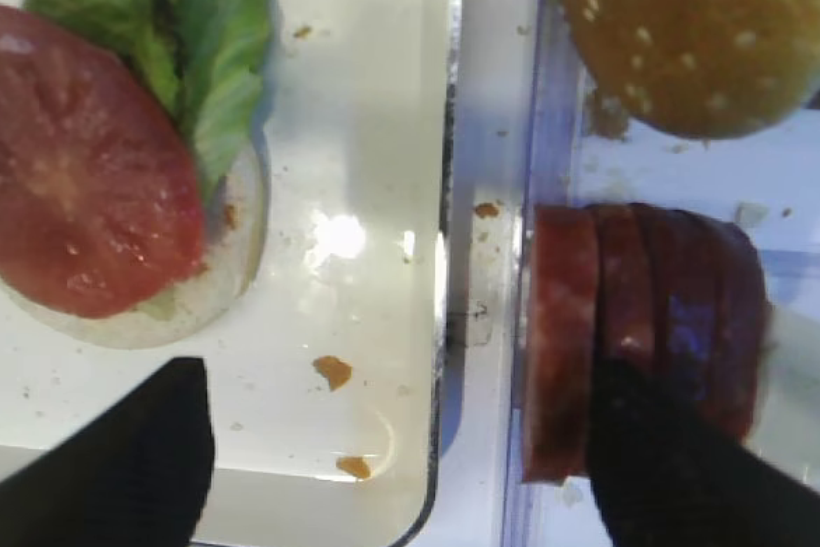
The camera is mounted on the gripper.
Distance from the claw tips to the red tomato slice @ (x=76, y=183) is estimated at 3.9 inches.
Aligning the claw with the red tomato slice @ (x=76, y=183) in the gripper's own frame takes 3.0 inches left and 0.9 inches up.
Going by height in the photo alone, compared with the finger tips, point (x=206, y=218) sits higher.
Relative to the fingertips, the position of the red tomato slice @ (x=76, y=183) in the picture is higher.
